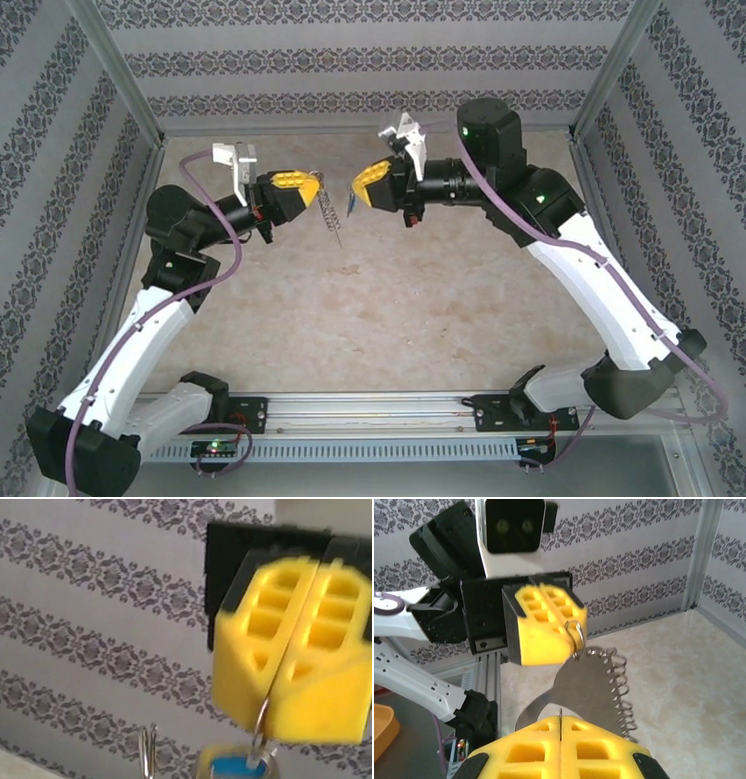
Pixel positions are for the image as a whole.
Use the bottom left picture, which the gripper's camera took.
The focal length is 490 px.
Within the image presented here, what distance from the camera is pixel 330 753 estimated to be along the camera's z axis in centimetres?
79.3

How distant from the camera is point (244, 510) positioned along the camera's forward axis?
2.445ft

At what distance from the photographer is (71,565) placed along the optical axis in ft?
2.683

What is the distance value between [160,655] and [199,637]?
73 mm

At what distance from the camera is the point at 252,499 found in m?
0.739

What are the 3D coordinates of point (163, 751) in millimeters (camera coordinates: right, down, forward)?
(-39, 195, 852)

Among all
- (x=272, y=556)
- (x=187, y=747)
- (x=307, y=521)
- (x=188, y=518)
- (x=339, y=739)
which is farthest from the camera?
(x=187, y=747)

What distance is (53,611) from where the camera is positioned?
0.842 meters

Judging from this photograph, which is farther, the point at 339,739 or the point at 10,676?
the point at 10,676

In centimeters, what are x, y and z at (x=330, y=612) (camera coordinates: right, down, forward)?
(4.6, -0.9, 16.0)

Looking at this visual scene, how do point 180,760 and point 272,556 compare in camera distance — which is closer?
point 272,556

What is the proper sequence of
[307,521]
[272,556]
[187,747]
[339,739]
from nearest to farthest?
1. [339,739]
2. [272,556]
3. [307,521]
4. [187,747]

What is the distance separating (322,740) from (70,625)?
2.413 ft

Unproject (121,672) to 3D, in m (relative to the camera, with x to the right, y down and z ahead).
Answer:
(-0.111, 0.057, 0.840)

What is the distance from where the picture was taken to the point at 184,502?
0.760 meters

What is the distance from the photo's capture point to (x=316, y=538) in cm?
19.0

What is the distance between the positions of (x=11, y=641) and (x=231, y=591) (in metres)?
0.777

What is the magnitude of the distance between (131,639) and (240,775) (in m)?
0.684

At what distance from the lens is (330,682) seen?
0.140m

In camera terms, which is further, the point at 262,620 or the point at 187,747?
the point at 187,747

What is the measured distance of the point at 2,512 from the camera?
0.823m

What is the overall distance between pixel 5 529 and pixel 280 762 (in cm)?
60.7
